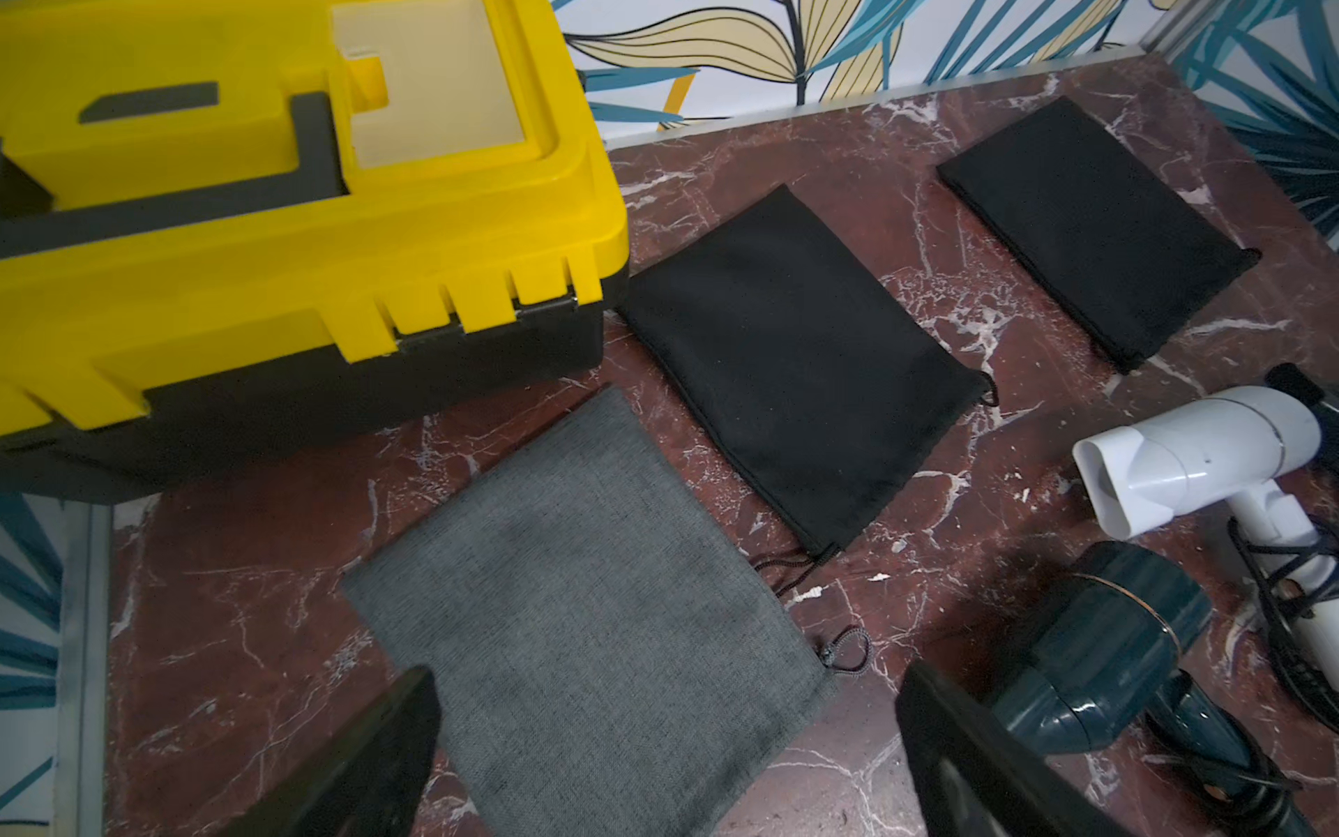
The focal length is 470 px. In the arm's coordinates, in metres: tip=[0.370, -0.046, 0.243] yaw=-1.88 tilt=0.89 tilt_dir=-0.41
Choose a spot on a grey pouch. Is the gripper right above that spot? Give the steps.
Grey pouch: at (581, 601)
Spot straight below the gripper: (626, 650)
Gap right in the image ≈ -0.031 m
Gap up in the image ≈ 0.027 m
Image right, in the arm's axes = (cos(yaw), sin(yaw)) = (cos(-1.88), sin(-1.88)) = (-0.304, -0.953)
Image up, in the arm's axes = (-sin(yaw), cos(yaw)) = (0.953, -0.304)
Move = gap right × image right + gap up × image up = -0.031 × (-0.304, -0.953) + 0.027 × (0.953, -0.304) = (0.035, 0.021) m
New position = tip + move = (0.370, -0.046) + (0.035, 0.021) = (0.405, -0.025) m
Length of the move = √(0.035² + 0.021²) = 0.041 m
Lined up (within 0.02 m)? 0.041 ≥ 0.02, so no
